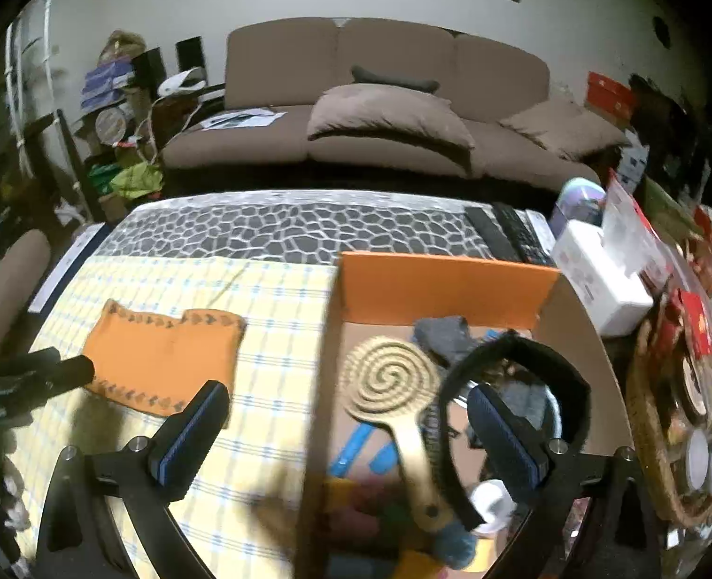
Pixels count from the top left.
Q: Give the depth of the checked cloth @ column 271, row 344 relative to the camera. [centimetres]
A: 29.4 centimetres
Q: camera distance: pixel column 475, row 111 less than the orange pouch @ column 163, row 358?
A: no
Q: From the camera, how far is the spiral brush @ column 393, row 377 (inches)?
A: 9.8 inches
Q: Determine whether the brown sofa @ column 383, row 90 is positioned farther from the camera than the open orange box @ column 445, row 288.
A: yes
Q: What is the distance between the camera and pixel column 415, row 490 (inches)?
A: 6.5 inches
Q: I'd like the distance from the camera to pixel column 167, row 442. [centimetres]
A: 6.1 centimetres
